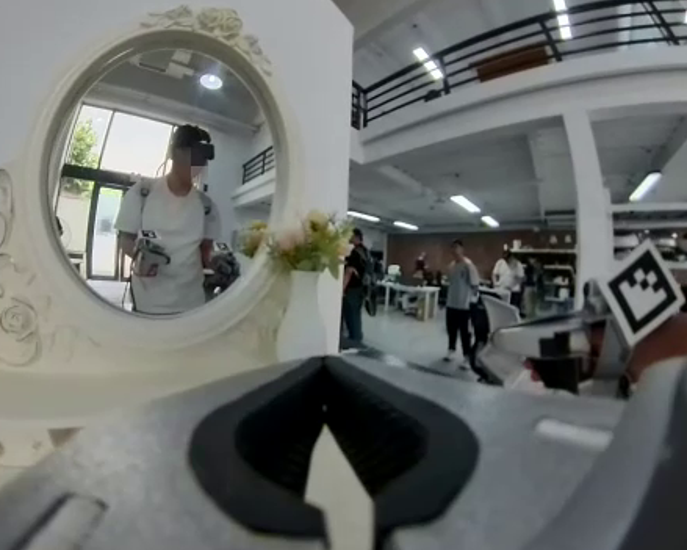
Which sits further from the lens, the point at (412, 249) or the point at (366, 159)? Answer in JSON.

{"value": "point at (412, 249)"}

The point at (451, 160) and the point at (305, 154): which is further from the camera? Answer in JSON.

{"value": "point at (451, 160)"}

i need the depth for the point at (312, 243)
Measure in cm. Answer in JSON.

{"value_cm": 48.2}

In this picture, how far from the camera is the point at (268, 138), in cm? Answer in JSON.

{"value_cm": 49.7}

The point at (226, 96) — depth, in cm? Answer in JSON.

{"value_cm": 42.5}

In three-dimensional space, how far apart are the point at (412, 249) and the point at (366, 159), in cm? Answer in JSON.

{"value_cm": 325.5}

